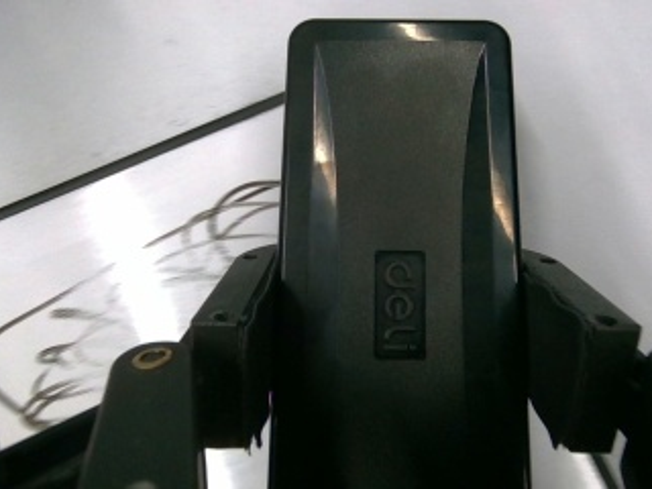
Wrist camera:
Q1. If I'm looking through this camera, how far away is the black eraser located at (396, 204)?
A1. Estimated at 8.1 centimetres.

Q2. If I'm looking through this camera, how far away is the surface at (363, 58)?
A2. Estimated at 8.6 centimetres.

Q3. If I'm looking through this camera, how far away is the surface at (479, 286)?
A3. Estimated at 7.8 centimetres.

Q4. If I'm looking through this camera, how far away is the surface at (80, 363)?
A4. Estimated at 11.7 centimetres.

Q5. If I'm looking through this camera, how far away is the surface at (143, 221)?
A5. Estimated at 12.3 centimetres.

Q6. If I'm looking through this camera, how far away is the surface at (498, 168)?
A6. Estimated at 8.1 centimetres.

